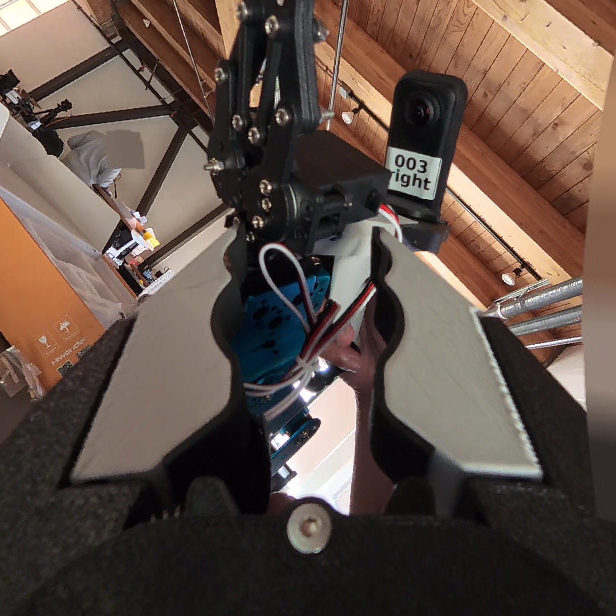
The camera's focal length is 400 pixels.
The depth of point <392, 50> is 287 centimeters.
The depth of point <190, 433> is 7 centimeters.
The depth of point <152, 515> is 7 centimeters.
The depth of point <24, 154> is 83 centimeters.
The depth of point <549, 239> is 269 centimeters.
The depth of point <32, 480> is 6 centimeters.
